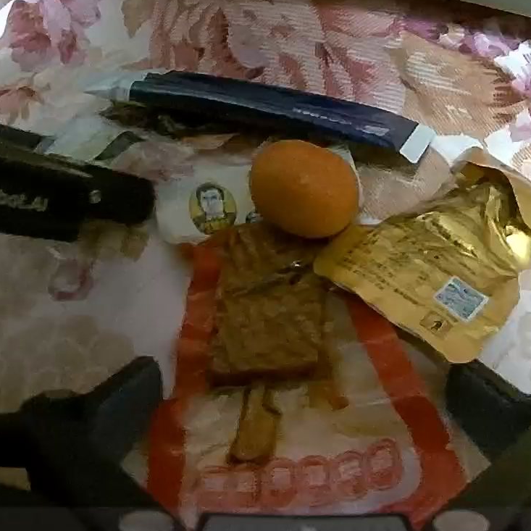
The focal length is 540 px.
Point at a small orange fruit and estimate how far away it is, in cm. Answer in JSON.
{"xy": [303, 188], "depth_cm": 16.9}
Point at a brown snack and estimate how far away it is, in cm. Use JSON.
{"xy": [276, 316], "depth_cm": 16.2}
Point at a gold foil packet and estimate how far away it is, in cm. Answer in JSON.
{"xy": [450, 258], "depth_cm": 17.0}
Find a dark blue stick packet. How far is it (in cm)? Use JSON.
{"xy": [268, 109], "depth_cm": 22.4}
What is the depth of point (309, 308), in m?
0.162
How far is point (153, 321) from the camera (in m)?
0.168
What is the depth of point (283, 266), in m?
0.174
